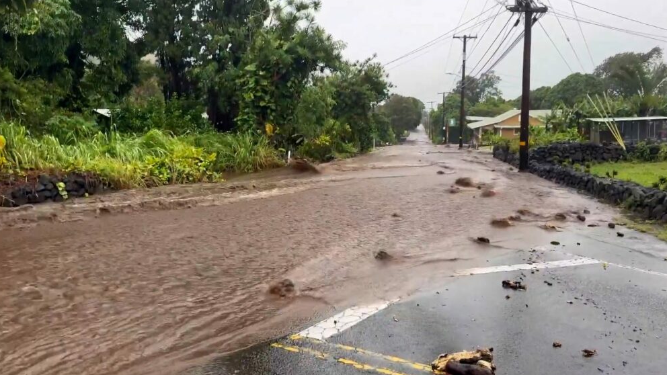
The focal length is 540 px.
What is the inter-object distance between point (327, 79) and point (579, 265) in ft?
61.4

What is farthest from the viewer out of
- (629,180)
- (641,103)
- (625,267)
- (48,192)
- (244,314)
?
(641,103)

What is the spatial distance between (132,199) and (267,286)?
694cm

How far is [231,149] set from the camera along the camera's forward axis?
19125mm

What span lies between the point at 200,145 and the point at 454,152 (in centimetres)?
2300

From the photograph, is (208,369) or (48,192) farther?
(48,192)

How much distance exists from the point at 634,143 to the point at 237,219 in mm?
21012

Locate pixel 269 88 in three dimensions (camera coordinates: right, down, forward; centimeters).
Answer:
(-253, -395, 2144)

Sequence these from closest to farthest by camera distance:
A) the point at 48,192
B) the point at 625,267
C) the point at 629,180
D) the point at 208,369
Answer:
the point at 208,369, the point at 625,267, the point at 48,192, the point at 629,180

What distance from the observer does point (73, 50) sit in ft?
67.5

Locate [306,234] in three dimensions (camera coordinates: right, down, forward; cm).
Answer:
(-47, 80, 925)

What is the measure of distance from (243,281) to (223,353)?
201 centimetres

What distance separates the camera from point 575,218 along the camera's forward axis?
11.0 meters

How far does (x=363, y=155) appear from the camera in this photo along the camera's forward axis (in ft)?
108

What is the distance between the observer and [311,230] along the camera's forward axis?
9.55 metres

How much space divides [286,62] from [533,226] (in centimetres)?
1366

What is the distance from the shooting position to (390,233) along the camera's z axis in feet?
30.7

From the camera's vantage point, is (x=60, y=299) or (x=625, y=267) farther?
(x=625, y=267)

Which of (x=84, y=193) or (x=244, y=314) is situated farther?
(x=84, y=193)

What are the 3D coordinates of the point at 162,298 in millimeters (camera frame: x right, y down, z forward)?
(-1826, 1180, 5740)

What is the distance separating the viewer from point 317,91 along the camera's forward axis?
22.0 metres

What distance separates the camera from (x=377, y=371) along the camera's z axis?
4040mm

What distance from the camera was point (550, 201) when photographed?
1328 centimetres
